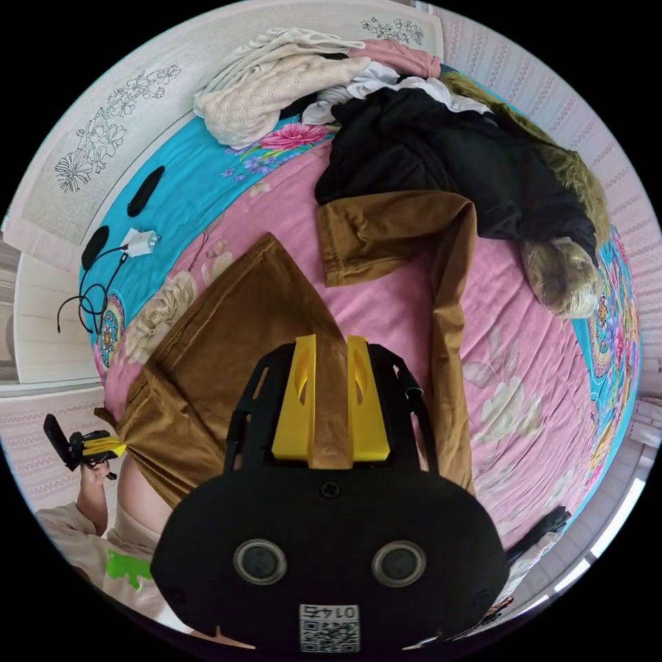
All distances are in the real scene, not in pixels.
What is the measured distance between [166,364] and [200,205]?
29.7 centimetres

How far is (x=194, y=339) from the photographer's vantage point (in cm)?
24.3

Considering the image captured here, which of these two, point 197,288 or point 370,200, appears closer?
point 370,200

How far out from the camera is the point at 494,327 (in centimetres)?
21.0

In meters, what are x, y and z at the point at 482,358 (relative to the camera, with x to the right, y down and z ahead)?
(0.204, 0.028, 0.210)

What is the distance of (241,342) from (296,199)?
8.74 inches

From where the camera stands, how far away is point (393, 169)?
0.590 feet

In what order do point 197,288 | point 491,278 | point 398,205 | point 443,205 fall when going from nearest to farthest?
point 443,205, point 398,205, point 491,278, point 197,288

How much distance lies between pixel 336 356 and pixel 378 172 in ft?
0.79

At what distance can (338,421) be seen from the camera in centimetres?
21.9

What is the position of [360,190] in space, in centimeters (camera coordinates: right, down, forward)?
(3.8, -18.5, 19.9)

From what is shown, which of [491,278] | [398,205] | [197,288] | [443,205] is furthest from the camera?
[197,288]

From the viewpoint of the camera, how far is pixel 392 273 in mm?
224

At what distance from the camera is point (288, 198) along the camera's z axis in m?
0.24

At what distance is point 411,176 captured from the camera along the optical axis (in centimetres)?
17.8

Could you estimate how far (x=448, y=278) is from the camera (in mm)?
171

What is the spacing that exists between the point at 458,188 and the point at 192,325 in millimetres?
415

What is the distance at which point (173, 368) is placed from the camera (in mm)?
239

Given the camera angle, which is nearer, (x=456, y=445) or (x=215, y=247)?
(x=456, y=445)

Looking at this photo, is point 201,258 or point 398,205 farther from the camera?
point 201,258

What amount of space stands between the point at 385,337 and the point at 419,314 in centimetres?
5.2

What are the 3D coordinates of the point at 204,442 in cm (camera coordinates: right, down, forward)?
(-18.6, 15.3, 22.5)

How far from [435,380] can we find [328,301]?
6.13 inches
